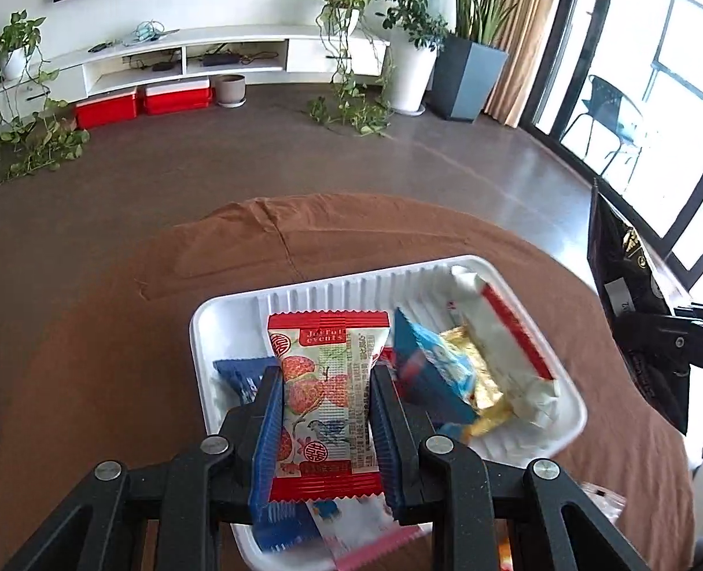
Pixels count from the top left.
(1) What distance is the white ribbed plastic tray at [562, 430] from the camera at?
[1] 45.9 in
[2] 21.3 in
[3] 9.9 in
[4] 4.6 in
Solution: [3] 9.9 in
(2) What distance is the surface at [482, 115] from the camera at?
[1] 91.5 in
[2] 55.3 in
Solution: [1] 91.5 in
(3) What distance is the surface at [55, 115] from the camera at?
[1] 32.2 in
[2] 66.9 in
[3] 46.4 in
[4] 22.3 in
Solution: [3] 46.4 in
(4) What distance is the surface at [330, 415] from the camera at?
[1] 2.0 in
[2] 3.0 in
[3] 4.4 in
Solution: [3] 4.4 in
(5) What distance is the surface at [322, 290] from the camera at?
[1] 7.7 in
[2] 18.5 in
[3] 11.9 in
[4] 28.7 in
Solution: [3] 11.9 in
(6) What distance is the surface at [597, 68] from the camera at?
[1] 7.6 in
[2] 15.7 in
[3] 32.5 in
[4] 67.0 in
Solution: [4] 67.0 in
